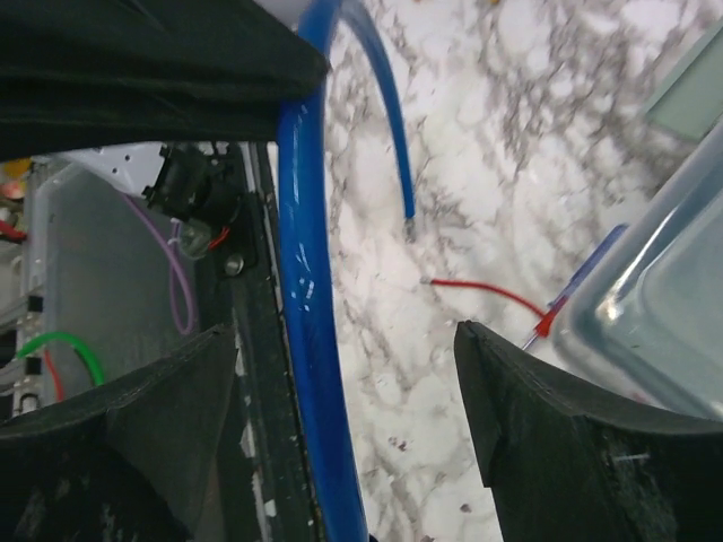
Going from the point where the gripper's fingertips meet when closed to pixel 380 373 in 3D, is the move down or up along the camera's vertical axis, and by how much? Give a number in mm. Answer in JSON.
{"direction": "down", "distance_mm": 86}

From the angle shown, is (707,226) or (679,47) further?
(679,47)

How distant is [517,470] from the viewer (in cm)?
9.1

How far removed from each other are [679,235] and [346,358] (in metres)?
0.362

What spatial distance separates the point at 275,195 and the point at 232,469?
1.154 feet

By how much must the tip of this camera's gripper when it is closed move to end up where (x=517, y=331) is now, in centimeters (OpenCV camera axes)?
(14.9, 3.4, 26.6)

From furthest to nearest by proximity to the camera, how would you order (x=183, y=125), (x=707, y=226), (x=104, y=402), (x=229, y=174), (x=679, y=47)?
(x=229, y=174) → (x=679, y=47) → (x=707, y=226) → (x=183, y=125) → (x=104, y=402)

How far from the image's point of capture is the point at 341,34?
606mm

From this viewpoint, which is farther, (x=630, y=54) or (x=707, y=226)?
(x=630, y=54)

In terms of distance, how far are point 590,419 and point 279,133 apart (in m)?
0.092

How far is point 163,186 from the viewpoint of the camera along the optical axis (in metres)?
0.490

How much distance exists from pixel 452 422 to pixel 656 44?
0.407 meters

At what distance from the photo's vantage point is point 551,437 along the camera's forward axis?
0.240ft

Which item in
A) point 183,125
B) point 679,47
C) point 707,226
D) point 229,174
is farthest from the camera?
point 229,174

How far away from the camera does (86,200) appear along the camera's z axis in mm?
815

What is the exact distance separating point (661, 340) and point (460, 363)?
0.099m

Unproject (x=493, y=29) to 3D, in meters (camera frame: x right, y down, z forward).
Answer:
(0.145, -0.277, 0.497)

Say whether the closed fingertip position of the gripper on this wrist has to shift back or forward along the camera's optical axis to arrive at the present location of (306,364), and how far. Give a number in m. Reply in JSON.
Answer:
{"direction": "back", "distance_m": 0.043}

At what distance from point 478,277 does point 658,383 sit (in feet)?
0.863

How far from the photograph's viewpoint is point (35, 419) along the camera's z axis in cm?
7.3

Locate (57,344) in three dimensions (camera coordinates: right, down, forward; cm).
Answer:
(-53.2, 12.2, 75.7)

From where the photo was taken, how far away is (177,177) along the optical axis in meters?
0.501

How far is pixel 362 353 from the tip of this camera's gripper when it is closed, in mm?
345

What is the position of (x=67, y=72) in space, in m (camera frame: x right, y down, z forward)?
(-0.062, -0.042, 0.091)

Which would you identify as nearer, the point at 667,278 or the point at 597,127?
the point at 667,278

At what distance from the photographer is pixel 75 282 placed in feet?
2.543

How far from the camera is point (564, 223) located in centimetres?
41.7
